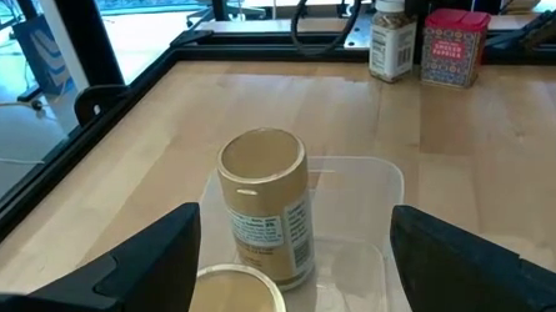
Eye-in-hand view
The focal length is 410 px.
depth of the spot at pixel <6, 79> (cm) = 305.7
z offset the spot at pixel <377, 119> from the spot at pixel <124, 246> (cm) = 40.6
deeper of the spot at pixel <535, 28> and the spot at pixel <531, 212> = spot at pixel <535, 28>
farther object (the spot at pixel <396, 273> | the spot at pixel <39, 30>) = spot at pixel <39, 30>
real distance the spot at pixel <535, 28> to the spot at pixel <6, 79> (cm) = 358.1
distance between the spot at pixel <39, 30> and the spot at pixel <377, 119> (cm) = 278.7
